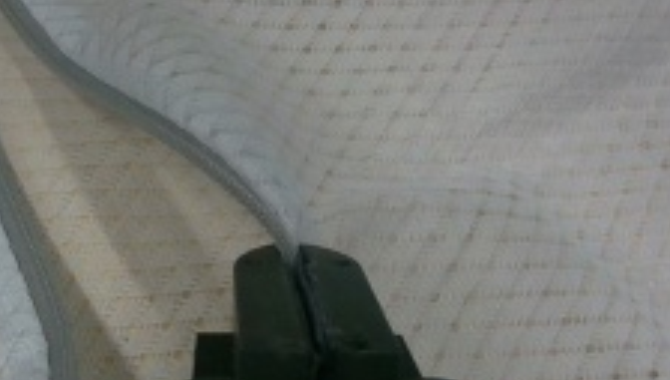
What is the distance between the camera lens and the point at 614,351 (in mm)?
134

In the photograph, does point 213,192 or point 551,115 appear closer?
point 213,192

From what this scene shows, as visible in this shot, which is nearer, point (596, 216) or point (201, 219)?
point (201, 219)

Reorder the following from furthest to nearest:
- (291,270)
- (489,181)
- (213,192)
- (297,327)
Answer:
(489,181), (213,192), (291,270), (297,327)

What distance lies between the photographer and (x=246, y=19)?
0.16m

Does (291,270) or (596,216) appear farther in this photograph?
(596,216)

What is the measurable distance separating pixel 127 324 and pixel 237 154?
0.132 ft

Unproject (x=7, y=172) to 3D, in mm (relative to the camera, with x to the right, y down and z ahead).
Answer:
(-70, -4, 131)

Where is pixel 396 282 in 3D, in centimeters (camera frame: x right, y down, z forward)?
(1.2, 1.9, 13.3)

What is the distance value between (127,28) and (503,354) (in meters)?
0.11

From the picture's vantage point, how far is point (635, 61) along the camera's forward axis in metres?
0.17

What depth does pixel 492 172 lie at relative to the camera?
153mm

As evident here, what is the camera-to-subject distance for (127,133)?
0.433 feet

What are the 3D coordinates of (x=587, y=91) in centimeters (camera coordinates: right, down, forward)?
(5.9, -2.3, 16.8)

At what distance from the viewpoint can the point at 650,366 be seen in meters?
0.13

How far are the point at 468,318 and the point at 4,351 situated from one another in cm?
8.8

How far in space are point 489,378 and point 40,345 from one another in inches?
3.28

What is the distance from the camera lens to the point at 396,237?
5.33 inches

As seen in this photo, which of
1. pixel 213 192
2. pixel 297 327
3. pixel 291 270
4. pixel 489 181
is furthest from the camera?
pixel 489 181

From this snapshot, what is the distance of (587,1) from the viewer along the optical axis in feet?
0.57

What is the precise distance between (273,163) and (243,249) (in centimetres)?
2.0

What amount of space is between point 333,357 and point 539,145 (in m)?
0.10

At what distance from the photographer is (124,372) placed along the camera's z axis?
0.322 feet
